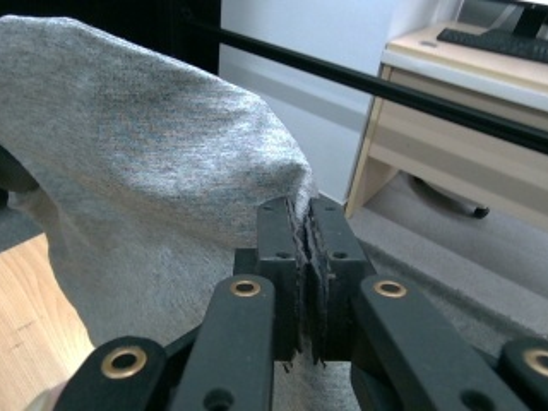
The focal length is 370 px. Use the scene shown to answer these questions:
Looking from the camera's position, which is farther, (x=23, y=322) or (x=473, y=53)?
(x=473, y=53)

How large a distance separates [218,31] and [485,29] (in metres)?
0.968

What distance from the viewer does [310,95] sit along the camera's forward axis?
1.444 m

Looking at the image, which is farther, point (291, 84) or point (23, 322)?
point (291, 84)

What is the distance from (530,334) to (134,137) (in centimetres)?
147.3

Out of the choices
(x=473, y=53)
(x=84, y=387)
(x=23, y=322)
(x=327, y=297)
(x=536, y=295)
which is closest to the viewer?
(x=84, y=387)

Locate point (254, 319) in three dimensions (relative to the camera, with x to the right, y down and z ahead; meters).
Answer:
(-0.003, 0.019, 0.061)

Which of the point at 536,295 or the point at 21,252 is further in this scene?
the point at 536,295

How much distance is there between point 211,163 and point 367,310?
70 mm

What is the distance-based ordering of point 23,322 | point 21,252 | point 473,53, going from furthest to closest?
1. point 473,53
2. point 21,252
3. point 23,322

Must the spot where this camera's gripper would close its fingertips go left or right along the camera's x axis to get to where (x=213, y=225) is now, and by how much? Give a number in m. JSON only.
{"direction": "left", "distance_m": 0.026}

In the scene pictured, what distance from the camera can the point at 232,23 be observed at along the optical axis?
1507mm

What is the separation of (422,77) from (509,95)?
0.806 feet

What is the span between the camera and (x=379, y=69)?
1223 mm

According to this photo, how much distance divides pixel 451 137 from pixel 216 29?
83.7 cm

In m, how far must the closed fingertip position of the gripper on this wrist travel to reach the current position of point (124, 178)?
0.060

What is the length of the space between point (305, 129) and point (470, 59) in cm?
63.0

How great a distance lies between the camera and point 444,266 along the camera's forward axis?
143.4 centimetres

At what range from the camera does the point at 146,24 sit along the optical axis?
1.357 metres

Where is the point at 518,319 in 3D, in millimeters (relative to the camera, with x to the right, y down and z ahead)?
(821, 384, 1266)

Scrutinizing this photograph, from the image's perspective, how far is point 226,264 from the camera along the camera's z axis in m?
0.133

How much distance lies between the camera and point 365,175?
1.541 meters

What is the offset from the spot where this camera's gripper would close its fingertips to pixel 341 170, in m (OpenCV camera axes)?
(0.267, -0.149, 1.406)

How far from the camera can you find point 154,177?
0.398ft

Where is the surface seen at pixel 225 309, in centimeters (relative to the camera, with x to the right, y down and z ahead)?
(-0.8, 1.8, 6.4)

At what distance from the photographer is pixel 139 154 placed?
123 millimetres

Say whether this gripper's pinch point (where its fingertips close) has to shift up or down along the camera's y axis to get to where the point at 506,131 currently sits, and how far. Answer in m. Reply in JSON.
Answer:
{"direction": "up", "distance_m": 0.165}
